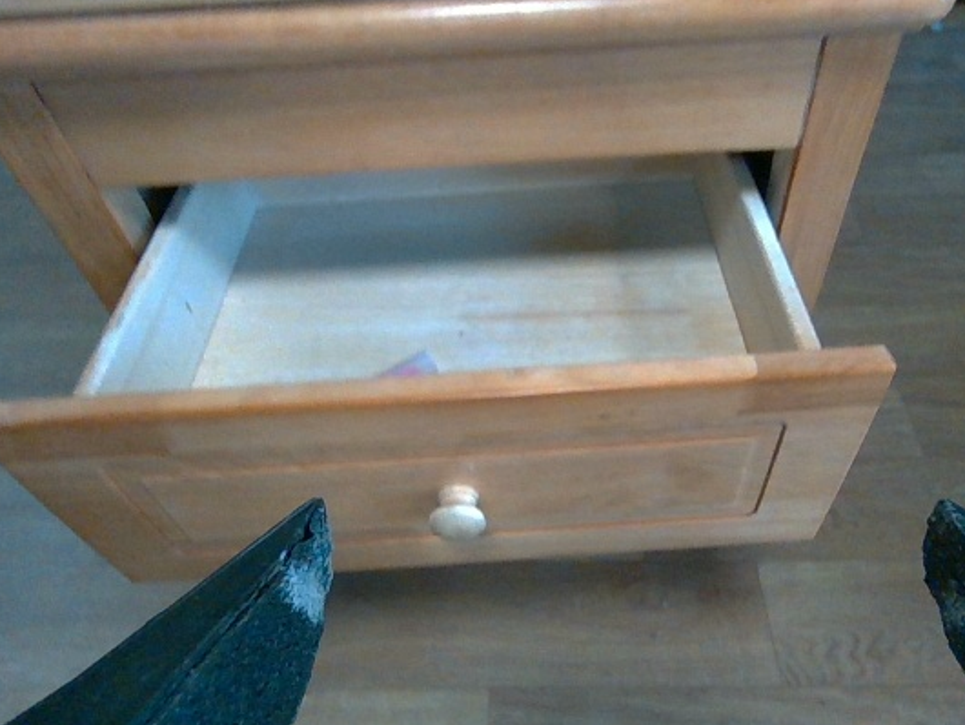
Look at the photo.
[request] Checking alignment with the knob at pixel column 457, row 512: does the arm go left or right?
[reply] left
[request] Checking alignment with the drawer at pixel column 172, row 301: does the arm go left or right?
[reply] left
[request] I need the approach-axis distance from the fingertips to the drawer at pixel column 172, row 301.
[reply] 28.8 cm
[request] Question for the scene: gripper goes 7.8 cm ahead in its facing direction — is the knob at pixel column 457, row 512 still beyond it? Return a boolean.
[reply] true
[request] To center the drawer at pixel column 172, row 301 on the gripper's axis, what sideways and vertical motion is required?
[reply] left by 22.3 cm; down by 10.7 cm
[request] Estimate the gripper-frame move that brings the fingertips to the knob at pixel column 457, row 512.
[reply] left by 5.1 cm; down by 15.1 cm; forward by 16.6 cm
